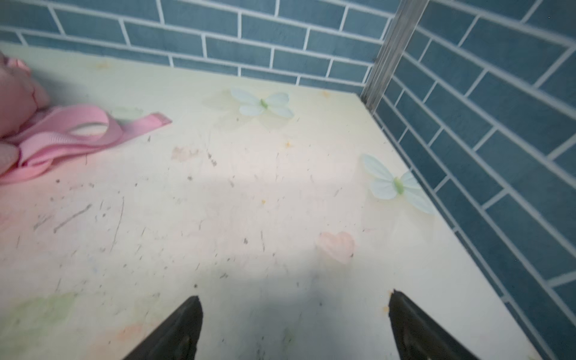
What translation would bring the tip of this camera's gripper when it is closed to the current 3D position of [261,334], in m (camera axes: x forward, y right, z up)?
(0.048, -0.021, -0.046)

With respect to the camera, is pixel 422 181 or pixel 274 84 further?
pixel 274 84

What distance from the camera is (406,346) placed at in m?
0.080

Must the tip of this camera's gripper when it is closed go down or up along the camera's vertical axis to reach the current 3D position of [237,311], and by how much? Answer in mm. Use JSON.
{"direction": "down", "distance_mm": 34}

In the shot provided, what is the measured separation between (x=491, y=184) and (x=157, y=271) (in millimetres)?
381

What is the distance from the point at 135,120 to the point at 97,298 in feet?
0.660

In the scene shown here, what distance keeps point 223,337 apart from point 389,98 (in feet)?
1.627

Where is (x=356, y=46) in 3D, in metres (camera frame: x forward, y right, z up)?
(0.419, 0.132, 0.276)

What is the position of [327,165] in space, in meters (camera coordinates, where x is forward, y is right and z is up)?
(0.275, 0.047, 0.029)

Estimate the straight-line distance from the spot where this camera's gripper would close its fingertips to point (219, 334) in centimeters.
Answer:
7.8

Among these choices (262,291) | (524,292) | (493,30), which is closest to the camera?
(262,291)

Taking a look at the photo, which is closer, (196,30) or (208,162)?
(208,162)

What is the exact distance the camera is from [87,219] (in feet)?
0.551

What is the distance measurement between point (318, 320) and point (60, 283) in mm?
182

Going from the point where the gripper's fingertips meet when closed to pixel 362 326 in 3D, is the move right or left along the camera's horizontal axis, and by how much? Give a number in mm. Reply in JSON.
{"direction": "right", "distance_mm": 55}

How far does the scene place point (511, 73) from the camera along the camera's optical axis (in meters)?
0.245

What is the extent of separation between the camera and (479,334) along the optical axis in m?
0.174

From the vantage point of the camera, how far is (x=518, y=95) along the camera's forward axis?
0.239m

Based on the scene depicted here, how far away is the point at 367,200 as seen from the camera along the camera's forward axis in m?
0.250

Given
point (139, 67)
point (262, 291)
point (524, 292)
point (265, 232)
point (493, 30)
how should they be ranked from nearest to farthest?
point (262, 291) → point (265, 232) → point (524, 292) → point (493, 30) → point (139, 67)

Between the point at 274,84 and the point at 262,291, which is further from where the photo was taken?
the point at 274,84

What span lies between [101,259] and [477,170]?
1.391 feet

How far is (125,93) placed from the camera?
0.935 ft

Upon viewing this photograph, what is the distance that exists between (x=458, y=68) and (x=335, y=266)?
0.338 m

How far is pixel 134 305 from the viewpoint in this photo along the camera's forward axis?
0.454 ft

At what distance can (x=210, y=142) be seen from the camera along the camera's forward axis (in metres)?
0.257

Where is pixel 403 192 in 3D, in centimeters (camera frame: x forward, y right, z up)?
(27.4, 14.9, -0.5)
